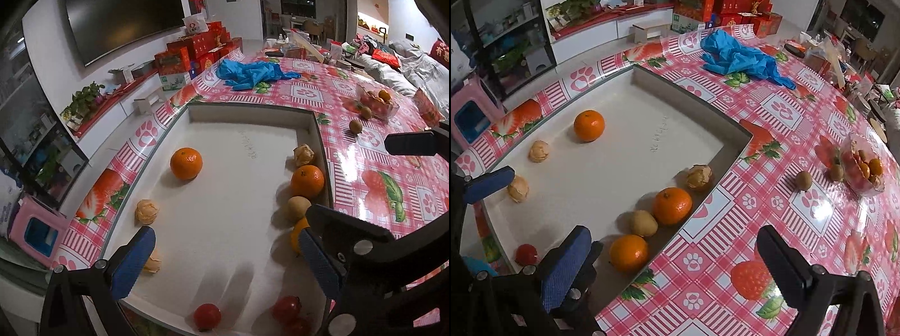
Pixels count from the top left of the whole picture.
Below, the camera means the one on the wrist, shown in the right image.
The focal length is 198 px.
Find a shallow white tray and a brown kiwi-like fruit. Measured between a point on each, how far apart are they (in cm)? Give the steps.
Shallow white tray: at (687, 102), depth ≈ 25.7 cm
Brown kiwi-like fruit: at (643, 223), depth ≈ 16.9 cm
Offset in the image plane ≈ 14.7 cm
Depth offset = 25.7 - 16.9 = 8.8 cm
Total distance = √(offset in the image plane² + depth offset²) = √(14.7² + 8.8²) = 17.1 cm
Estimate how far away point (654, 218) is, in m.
0.19
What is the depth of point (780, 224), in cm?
20.4
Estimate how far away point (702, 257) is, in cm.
18.3
